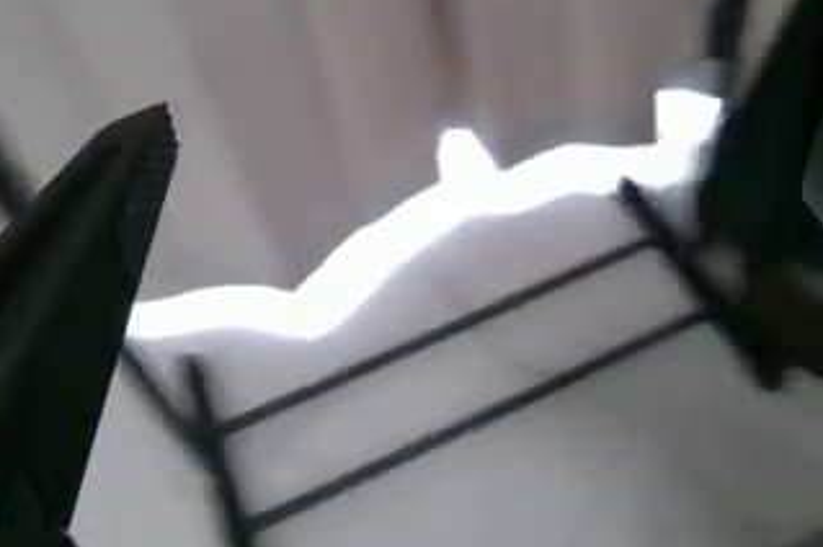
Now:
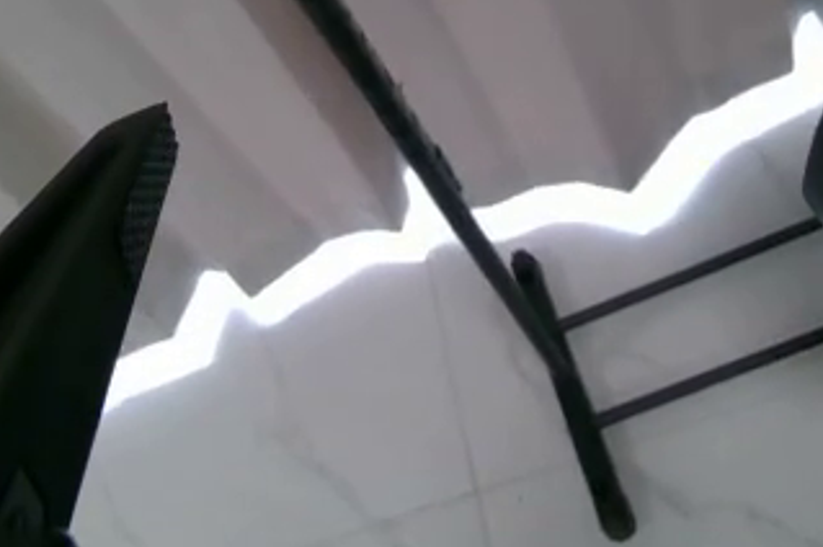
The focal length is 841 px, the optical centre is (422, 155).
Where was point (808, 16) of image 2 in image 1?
[455, 133]
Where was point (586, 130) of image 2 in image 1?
[247, 228]
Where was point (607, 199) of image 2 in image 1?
[269, 302]
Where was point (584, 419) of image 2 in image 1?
[236, 525]
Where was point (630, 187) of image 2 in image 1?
[294, 286]
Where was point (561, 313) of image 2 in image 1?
[221, 418]
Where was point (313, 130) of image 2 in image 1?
out of view
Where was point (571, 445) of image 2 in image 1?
out of view
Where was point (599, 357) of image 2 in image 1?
[260, 458]
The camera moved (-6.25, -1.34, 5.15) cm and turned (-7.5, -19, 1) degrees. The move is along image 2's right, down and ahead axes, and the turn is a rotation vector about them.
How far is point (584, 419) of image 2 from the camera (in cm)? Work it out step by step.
Same point in image 1: (236, 525)
Lens distortion: small
Corrected for the turn = (236, 525) rotated by (7.5, 19, -1) degrees = (526, 395)
Parallax in x = 526 - 584 = -58 px
Pixels from centre = 526 - 422 = 104 px
Depth = (focal length · move right - pixels from centre · move ahead) / parallax = (841 · (-6.25) - 104 · 5.15) / (-58) = (-5256.25 - 535.6) / (-58) = -5791.85 / (-58) = 99.9 cm
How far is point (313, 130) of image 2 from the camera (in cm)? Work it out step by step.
Same point in image 1: out of view, so can't triangulate
Depth ≈ 116.1 cm
